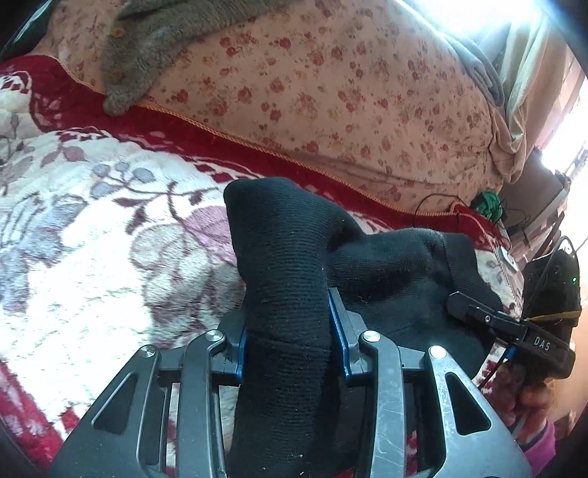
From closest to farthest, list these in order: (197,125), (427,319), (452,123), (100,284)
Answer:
(100,284) → (427,319) → (197,125) → (452,123)

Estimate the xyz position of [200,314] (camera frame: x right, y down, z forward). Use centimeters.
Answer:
(-6.3, 5.1, 14.3)

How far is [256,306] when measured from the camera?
0.093 metres

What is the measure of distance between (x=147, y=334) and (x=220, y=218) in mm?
129

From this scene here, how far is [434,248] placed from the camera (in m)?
0.179

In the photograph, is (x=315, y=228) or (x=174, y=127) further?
(x=174, y=127)

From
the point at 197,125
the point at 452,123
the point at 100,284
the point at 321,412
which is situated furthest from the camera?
the point at 452,123

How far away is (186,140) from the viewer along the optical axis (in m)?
0.301

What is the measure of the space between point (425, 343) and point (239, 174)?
28.3 cm

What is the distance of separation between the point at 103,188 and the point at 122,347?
0.151 meters

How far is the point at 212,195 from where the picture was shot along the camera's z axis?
232mm

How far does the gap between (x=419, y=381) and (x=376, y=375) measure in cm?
2.2

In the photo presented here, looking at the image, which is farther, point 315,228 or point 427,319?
point 427,319

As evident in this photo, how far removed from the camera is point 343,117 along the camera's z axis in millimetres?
387

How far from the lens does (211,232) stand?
194 millimetres

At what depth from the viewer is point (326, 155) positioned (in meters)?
0.402

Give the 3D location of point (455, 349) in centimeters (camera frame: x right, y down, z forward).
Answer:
(13.4, 8.8, 13.1)

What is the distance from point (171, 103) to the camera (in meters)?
0.302

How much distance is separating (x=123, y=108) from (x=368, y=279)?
42.9cm

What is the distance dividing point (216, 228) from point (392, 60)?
20.36 inches

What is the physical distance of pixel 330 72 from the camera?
35.8 centimetres

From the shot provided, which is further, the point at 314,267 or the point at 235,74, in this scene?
the point at 235,74

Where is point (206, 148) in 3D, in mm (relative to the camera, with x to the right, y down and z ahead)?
(-130, -142, 311)
